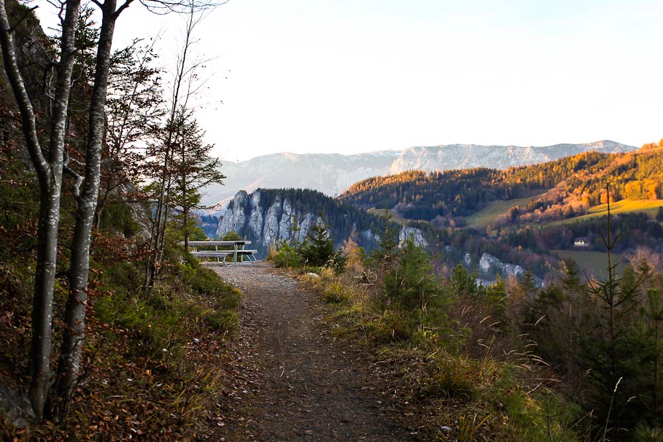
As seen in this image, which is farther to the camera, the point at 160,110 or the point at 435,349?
the point at 160,110

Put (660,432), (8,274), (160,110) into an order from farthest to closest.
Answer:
(160,110), (660,432), (8,274)

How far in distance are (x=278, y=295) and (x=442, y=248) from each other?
6739 millimetres

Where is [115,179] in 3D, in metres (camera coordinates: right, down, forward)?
(-3.64, -0.70, 6.30)

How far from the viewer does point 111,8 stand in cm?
321

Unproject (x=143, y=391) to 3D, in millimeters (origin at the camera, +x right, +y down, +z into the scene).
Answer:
(-2043, 1859, 4070)

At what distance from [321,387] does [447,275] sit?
517cm

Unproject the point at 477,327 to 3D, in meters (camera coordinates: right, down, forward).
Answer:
(3.16, 2.29, 8.10)

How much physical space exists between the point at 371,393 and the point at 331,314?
399cm

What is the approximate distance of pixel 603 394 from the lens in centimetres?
586

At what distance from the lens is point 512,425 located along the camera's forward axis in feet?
13.0

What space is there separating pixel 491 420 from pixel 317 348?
3.64m

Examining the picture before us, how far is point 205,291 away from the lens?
958cm

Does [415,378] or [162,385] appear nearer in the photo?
[162,385]

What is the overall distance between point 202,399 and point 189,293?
4791mm

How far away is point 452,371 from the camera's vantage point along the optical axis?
4797 millimetres

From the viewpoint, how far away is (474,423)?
3.98 m

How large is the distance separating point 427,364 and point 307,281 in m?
8.09

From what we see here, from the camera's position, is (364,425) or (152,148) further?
(152,148)

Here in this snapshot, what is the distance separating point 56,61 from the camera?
3.16 metres

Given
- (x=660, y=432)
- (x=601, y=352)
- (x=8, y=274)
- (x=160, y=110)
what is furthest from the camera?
(x=160, y=110)

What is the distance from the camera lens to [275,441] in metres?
3.99

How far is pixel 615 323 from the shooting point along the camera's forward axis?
6316mm
